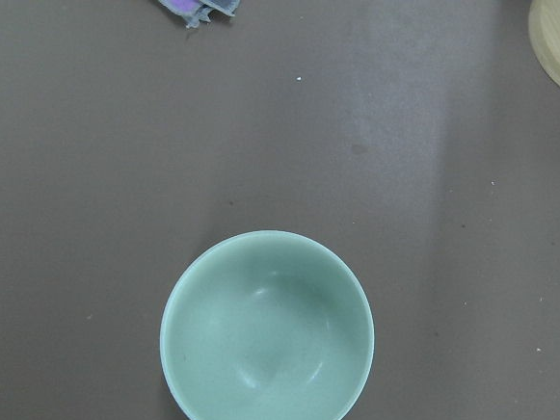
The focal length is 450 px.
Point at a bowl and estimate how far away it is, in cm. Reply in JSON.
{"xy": [269, 336], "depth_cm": 33.0}
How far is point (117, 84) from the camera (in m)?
0.381
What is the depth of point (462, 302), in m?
0.337
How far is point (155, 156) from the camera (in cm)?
36.7
